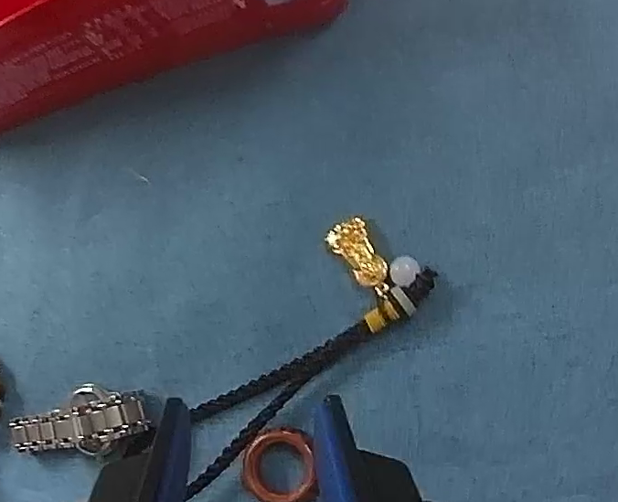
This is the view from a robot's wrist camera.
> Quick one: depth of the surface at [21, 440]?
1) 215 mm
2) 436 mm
1
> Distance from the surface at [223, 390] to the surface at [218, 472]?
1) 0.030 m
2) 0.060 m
1
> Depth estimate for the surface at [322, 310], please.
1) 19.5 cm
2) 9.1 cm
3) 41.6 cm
1
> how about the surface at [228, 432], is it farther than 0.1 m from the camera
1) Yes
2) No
1
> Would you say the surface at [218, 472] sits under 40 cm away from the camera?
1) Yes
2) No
1
